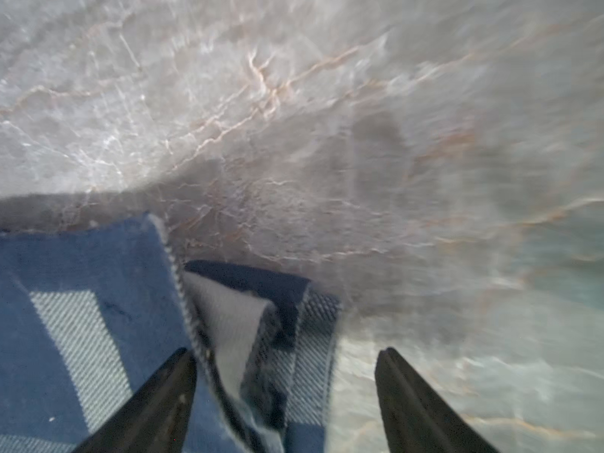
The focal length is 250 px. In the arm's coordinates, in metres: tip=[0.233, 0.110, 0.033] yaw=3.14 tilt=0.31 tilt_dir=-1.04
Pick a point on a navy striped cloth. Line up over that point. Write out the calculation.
Navy striped cloth: pixel (53, 318)
Going straight down, the gripper lands at: (290, 329)
Offset right in the image ≈ -0.102 m
Offset up in the image ≈ 0.008 m
Image right, in the arm's axes = (cos(yaw), sin(yaw)) = (cos(3.14), sin(3.14)) = (-1.000, 0.002)
Image up, in the arm's axes = (-sin(yaw), cos(yaw)) = (-0.002, -1.000)
Move = offset right × image right + offset up × image up = -0.102 × (-1.000, 0.002) + 0.008 × (-0.002, -1.000) = (0.102, -0.008) m
Target = tip + move = (0.233, 0.110) + (0.102, -0.008) = (0.335, 0.102) m
Distance to move = √(0.102² + (-0.008)²) = 0.102 m
Already lined up (within 0.02 m)? 0.102 ≥ 0.02, so no
